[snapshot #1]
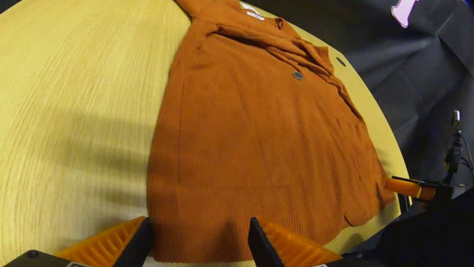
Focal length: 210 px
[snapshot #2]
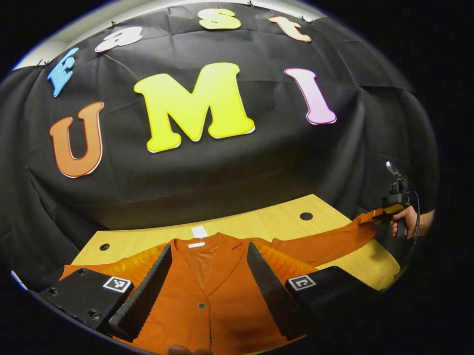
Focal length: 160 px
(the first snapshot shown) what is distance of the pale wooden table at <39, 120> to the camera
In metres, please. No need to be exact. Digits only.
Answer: 0.11
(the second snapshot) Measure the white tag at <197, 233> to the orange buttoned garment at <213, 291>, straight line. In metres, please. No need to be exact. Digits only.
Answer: 0.28
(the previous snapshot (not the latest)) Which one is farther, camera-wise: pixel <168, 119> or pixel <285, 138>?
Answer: pixel <285, 138>
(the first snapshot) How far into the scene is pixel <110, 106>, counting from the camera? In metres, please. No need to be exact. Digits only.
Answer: 0.16
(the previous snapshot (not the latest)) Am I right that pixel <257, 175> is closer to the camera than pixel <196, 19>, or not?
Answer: Yes
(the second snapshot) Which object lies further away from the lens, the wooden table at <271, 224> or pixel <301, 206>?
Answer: pixel <301, 206>
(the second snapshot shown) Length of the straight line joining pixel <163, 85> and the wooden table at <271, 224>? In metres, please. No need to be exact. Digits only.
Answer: 0.63
